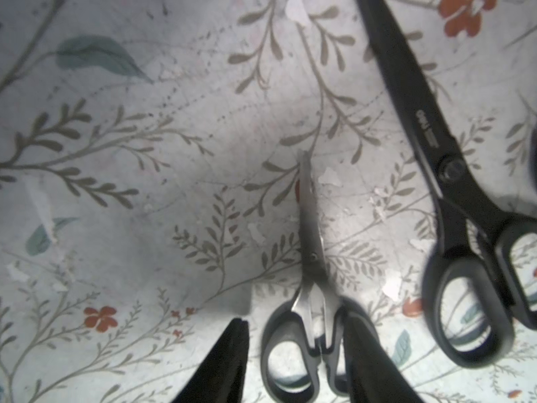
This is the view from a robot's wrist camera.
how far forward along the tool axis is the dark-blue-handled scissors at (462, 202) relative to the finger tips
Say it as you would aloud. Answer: Sixteen millimetres
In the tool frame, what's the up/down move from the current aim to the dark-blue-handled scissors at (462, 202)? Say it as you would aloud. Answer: Forty-seven millimetres up
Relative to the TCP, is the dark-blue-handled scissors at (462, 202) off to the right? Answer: Yes
